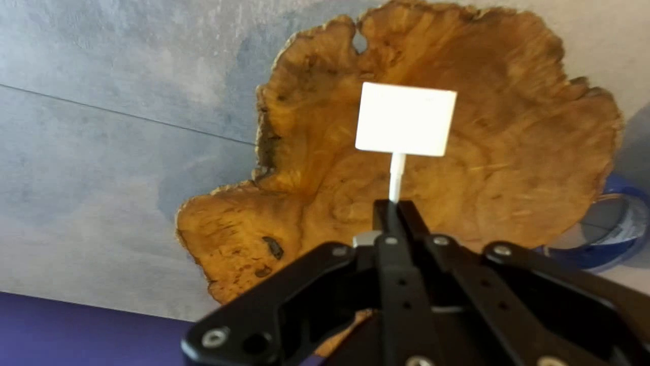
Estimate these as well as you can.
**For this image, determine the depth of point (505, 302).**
90 millimetres

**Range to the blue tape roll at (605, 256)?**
327 millimetres

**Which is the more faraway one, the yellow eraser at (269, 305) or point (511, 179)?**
I don't see any yellow eraser in this image.

